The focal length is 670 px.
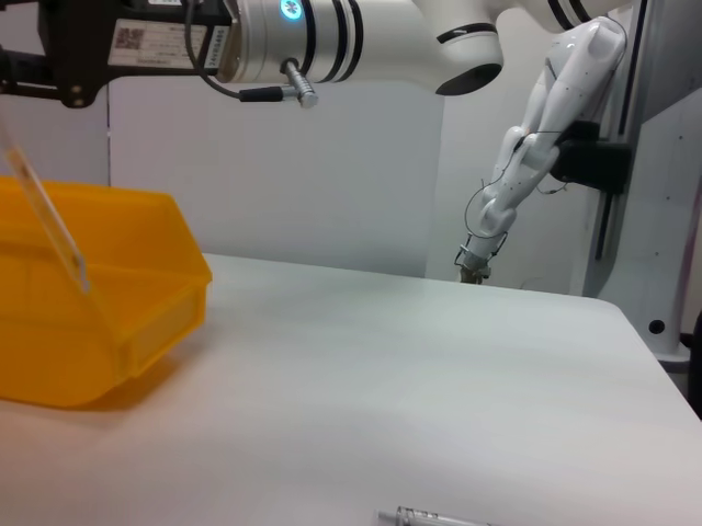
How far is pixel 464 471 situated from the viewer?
0.39m

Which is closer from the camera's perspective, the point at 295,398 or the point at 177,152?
the point at 295,398

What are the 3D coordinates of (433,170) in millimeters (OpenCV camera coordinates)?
(106, -112, 789)

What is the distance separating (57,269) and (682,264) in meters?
1.83

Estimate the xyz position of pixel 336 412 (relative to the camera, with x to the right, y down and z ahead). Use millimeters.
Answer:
(-5, 99, 450)

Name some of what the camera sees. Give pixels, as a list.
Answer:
- yellow trash can [133,318]
- ruler [49,214]

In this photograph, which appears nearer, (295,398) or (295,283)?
(295,398)

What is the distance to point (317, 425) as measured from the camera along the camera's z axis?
0.43 metres

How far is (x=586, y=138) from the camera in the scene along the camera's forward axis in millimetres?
1844

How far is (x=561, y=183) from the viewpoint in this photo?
2295mm

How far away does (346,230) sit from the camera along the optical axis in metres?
0.82

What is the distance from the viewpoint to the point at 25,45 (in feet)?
2.13

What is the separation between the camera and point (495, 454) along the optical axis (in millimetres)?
413

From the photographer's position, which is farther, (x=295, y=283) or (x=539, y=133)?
(x=539, y=133)

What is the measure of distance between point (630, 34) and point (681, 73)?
7.01 inches

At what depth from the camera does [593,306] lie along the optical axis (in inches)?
28.22

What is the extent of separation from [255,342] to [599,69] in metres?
1.47

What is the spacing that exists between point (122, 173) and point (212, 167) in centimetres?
11.5
